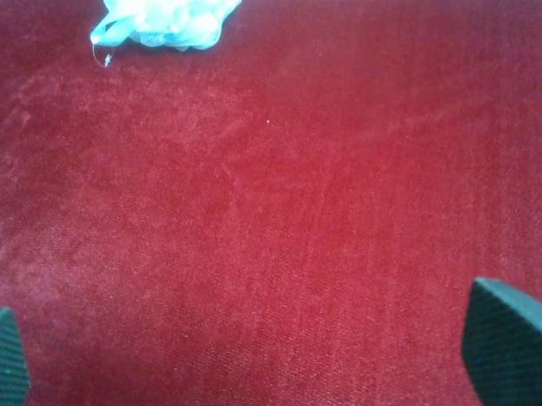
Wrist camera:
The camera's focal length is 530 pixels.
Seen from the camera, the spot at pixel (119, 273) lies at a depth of 404 millimetres.
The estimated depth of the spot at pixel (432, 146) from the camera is 454 millimetres.
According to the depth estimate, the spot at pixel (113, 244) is 419 millimetres from the camera.
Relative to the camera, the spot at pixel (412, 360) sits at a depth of 354 millimetres.
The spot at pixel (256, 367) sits 358 millimetres from the camera.
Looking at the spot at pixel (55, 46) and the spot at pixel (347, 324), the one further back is the spot at pixel (55, 46).
